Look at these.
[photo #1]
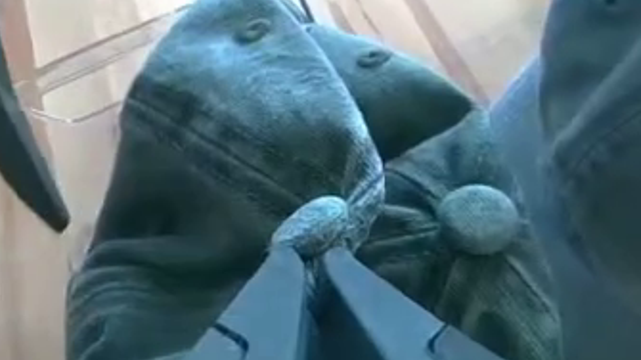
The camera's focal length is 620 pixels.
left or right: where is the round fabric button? Right.
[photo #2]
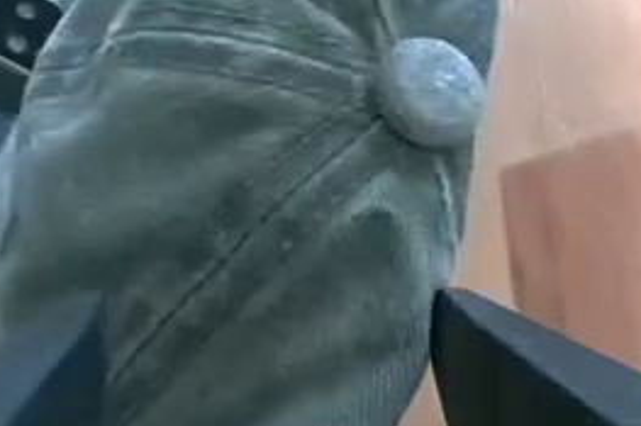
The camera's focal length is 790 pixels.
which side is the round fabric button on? Right.
